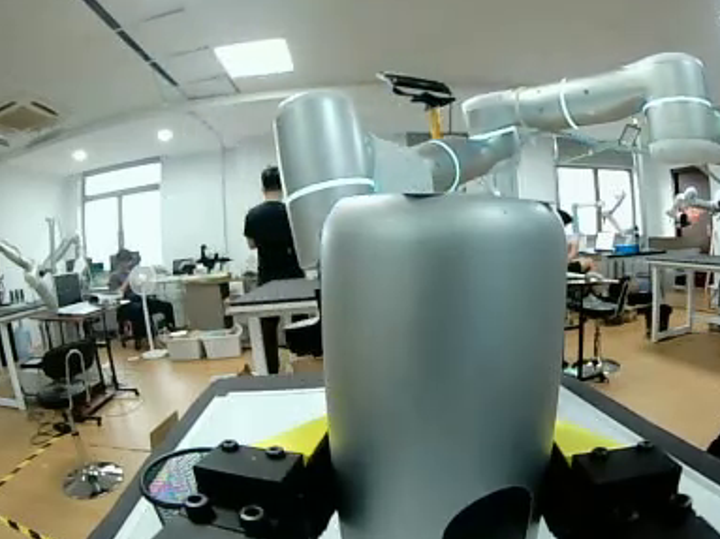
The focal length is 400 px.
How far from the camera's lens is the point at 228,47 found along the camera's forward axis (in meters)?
2.69

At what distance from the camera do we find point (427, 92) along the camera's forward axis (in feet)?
5.08

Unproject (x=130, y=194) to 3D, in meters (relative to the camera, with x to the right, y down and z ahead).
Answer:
(-3.620, -1.140, 5.364)

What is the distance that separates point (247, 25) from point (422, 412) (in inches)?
122.72

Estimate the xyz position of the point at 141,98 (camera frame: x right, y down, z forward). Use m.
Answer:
(-2.319, -1.701, 3.359)

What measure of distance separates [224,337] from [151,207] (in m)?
2.95

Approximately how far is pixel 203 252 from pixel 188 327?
90.1 cm

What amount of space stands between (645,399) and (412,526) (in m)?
2.48

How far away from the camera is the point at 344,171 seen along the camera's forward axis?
393 millimetres

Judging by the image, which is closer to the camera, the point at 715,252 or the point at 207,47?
the point at 207,47

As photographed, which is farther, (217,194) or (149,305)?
(217,194)

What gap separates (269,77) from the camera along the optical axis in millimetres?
3463

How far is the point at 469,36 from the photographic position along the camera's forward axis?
9.108 feet

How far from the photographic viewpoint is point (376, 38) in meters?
2.85

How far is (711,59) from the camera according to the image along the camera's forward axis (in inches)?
86.21

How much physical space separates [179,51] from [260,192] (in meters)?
2.76

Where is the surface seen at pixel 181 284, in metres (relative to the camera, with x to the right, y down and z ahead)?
(-2.328, 0.178, 4.777)

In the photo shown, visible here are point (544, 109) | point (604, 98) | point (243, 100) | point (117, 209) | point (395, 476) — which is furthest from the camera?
point (117, 209)

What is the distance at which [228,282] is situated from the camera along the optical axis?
407.7 centimetres

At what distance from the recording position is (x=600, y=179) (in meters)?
4.73

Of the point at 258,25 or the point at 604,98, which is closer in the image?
the point at 604,98

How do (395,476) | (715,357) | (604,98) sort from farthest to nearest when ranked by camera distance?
(715,357)
(604,98)
(395,476)
